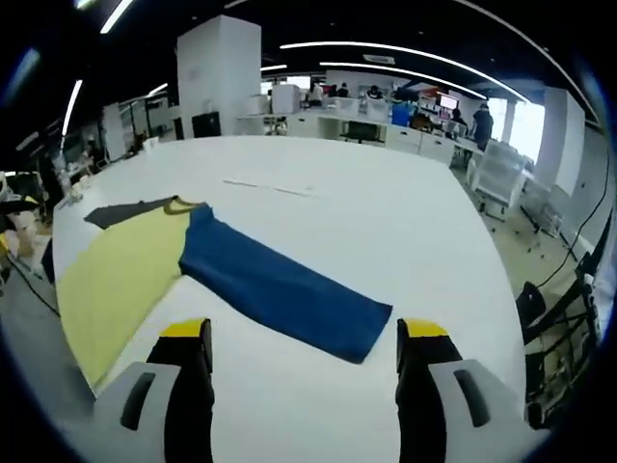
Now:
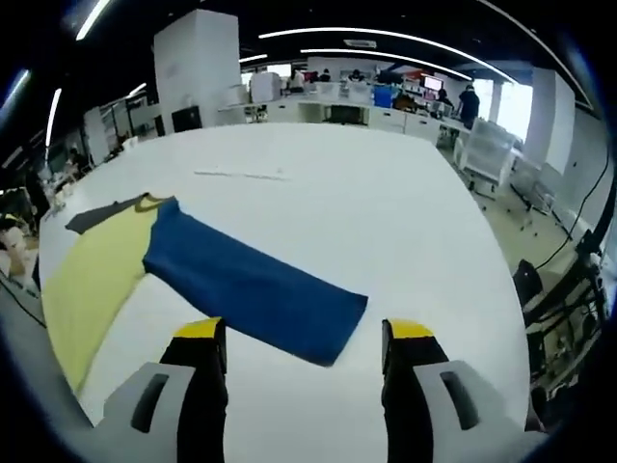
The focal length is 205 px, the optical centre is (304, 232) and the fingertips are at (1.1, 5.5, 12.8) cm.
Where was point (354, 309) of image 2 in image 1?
[380, 316]
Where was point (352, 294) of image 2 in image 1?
[378, 303]
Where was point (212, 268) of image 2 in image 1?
[251, 274]
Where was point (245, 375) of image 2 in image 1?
[274, 372]
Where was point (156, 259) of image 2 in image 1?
[193, 262]
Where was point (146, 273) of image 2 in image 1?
[182, 275]
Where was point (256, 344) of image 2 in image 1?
[294, 344]
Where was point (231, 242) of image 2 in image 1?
[267, 251]
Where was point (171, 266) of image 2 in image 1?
[209, 270]
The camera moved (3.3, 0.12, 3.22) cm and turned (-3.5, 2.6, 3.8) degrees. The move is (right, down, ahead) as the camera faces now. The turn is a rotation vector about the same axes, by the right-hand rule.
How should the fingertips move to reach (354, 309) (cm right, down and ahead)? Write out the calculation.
In image 1: (380, 316)
Lens distortion: too large to triangulate
Depth by eye ≈ 19.5 cm
Right of the camera ≈ 5.1 cm
Down from the camera ≈ 7.9 cm
Offset = (right, down, depth) - fingertips = (5.1, 7.9, 19.5) - (1.1, 5.5, 12.8) = (4.0, 2.4, 6.7) cm
If I closed now, would that point be between the fingertips? no
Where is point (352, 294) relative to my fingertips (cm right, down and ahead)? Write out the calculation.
In image 1: (378, 303)
Lens distortion: too large to triangulate
Depth by eye ≈ 20.8 cm
Right of the camera ≈ 5.1 cm
Down from the camera ≈ 6.7 cm
Offset = (right, down, depth) - fingertips = (5.1, 6.7, 20.8) - (1.1, 5.5, 12.8) = (4.0, 1.2, 8.0) cm
If I closed now, would that point be between the fingertips? no
